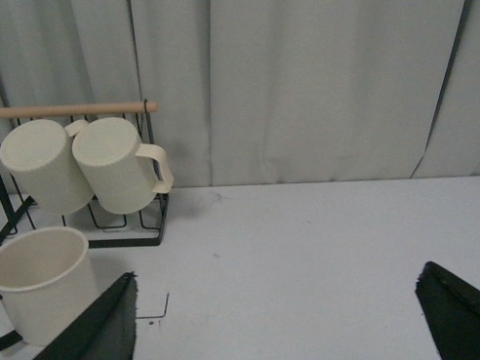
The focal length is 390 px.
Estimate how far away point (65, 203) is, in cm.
47.3
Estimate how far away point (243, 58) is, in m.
0.513
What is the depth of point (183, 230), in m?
0.555
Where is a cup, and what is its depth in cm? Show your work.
Location: (39, 273)
Opposite edges: (16, 238), (39, 346)
Size in pixels = sqrt((39 - 16)**2 + (346 - 238)**2) = 110 px
Physical size ~ 11.1 cm
Depth = focal length * physical size / size in pixels = 390 * 11.1 / 110 = 39.4 cm
